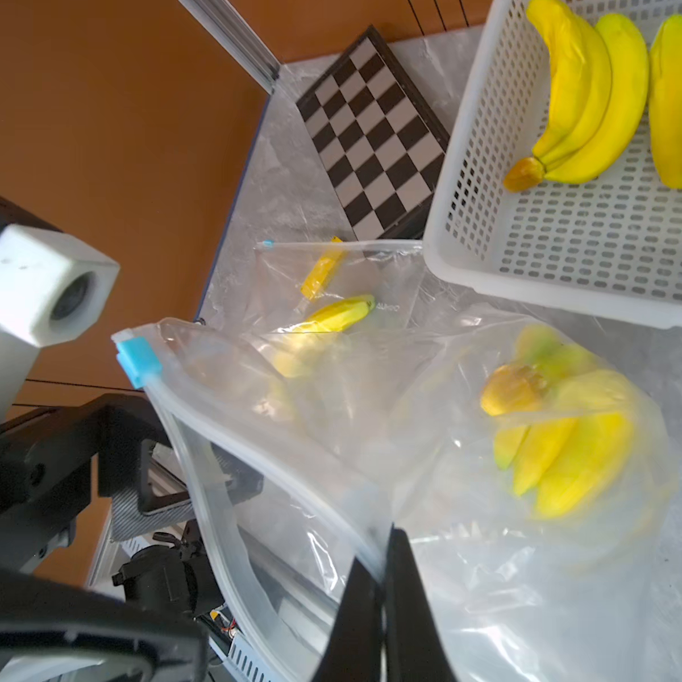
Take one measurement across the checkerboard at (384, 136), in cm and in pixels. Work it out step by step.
Real size ≈ 16.7 cm
Edges: (324, 165), (433, 113)
Apparent size = √((433 - 324)² + (165 - 113)²) = 121 px
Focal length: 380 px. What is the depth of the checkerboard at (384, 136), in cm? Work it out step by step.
Depth = focal length · real size / apparent size = 380 · 16.7 / 121 = 52.4 cm
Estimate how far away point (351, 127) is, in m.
0.546
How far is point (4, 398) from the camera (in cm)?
14.4
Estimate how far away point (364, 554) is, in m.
0.082
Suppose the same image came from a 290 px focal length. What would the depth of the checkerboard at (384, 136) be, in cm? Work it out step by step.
Depth = focal length · real size / apparent size = 290 · 16.7 / 121 = 40.0 cm
